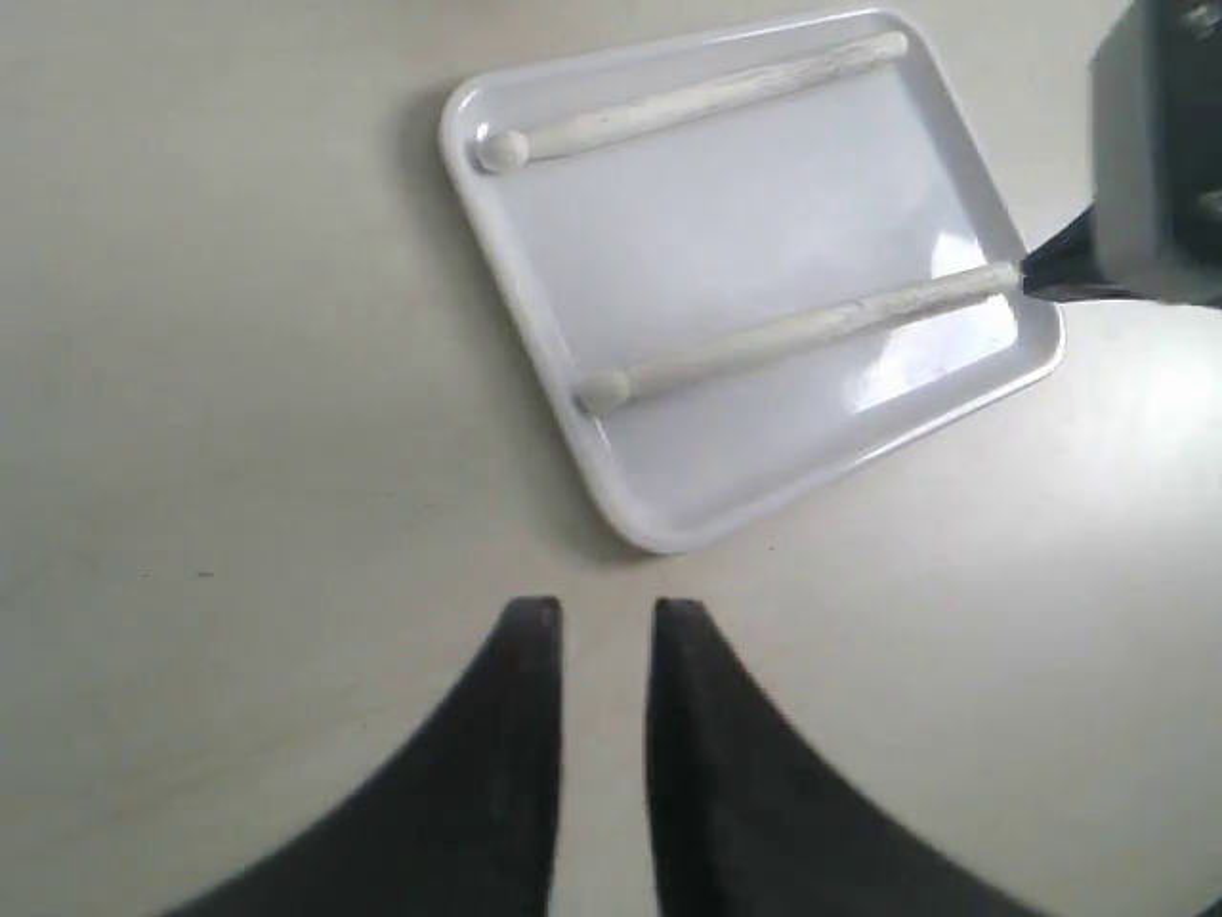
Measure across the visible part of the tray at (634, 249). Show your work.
Real size ~ 19.6 cm
Edge pixels: (649, 45), (857, 466)
Size in pixels = sqrt((857 - 649)**2 + (466 - 45)**2) = 470 px
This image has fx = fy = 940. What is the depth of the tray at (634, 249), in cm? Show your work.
Distance = focal length * real size / size in pixels = 940 * 19.6 / 470 = 39.2 cm
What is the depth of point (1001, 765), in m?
0.383
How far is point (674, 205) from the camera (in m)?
0.387
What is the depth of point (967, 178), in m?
0.456
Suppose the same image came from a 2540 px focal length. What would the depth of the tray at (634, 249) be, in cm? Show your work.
Distance = focal length * real size / size in pixels = 2540 * 19.6 / 470 = 105.9 cm
